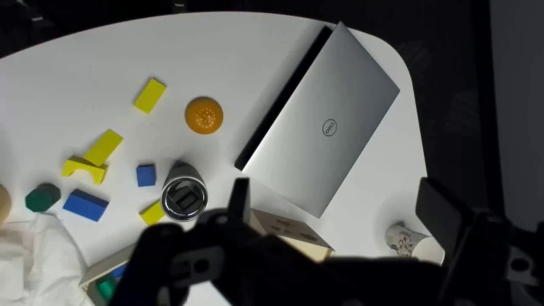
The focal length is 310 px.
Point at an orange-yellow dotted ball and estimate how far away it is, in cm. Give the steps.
Pixel: (202, 111)
Edge pixels: (185, 115), (222, 115)
Apparent size = 222 - 185 = 37 px
Actual size ≈ 6.9 cm
Depth = focal length × actual size / apparent size = 310 × 6.9 / 37 = 57.8 cm
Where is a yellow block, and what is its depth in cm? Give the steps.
Pixel: (103, 148)
Edge pixels: (91, 162), (116, 133)
Apparent size = √((116 - 91)² + (162 - 133)²) = 38 px
Actual size ≈ 6.5 cm
Depth = focal length × actual size / apparent size = 310 × 6.5 / 38 = 53.0 cm
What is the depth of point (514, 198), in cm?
180.9
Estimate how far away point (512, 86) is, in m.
1.66
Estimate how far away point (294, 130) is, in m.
0.61
